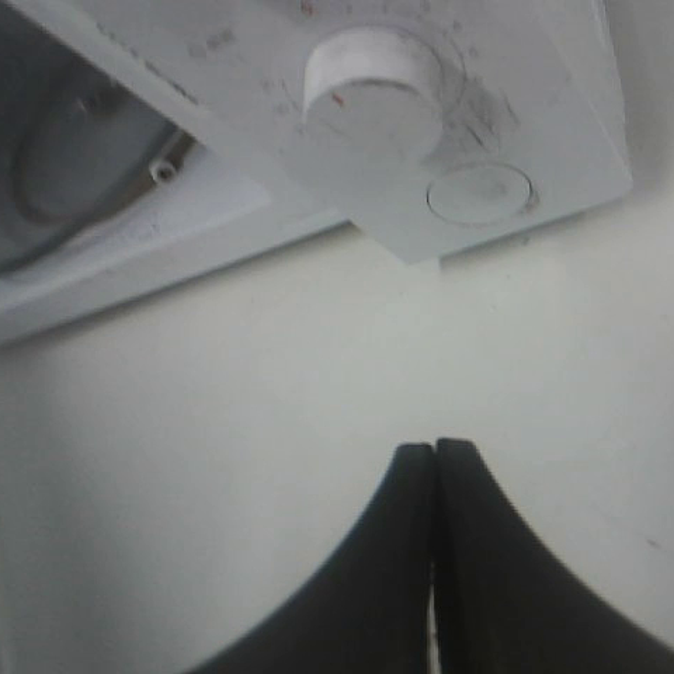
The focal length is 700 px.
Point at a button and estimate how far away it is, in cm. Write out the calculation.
Location: (475, 193)
Endpoints: (429, 206), (529, 185)
Size in pixels = √((529 - 429)² + (206 - 185)²) = 102 px
Physical size ≈ 3.5 cm
Distance from the camera = focal length · physical size / size in pixels = 700 · 3.5 / 102 = 24.0 cm
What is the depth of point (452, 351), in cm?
27.4
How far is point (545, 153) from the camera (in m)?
0.22
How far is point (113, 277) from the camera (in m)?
0.34
